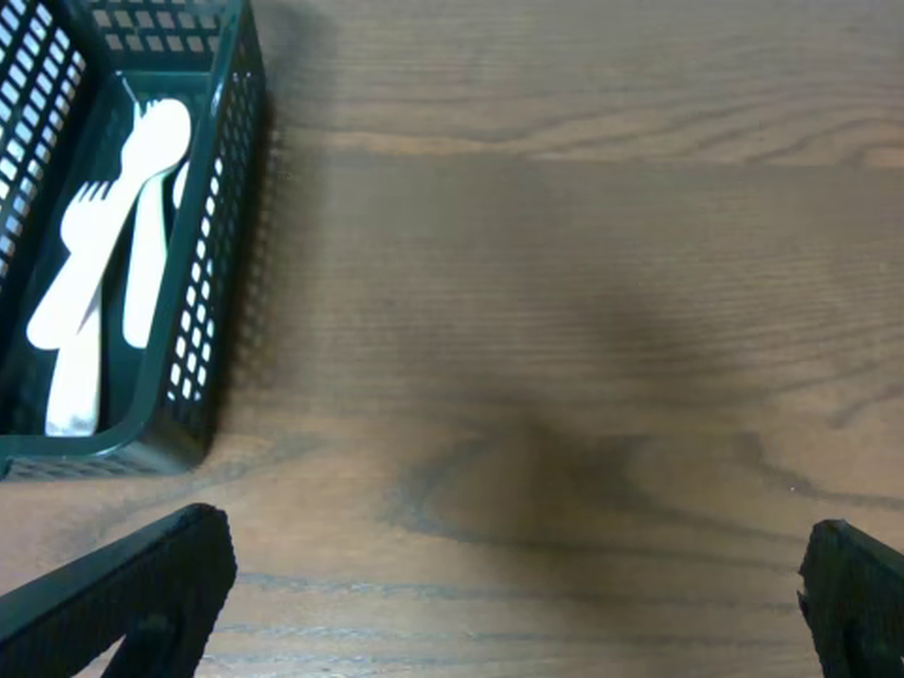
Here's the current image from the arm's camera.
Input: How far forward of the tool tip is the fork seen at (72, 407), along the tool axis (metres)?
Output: 0.166 metres.
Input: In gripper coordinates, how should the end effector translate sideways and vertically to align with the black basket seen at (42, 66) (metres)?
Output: 0.256 metres left, then 0.068 metres up.
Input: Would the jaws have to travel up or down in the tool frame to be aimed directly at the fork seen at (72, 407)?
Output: Down.
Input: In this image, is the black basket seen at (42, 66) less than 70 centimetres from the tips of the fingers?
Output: Yes.
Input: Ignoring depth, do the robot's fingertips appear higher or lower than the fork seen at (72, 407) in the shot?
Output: Lower.
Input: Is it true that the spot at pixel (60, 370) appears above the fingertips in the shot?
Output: Yes.
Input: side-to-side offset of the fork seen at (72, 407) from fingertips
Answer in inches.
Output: 8.0 inches left.
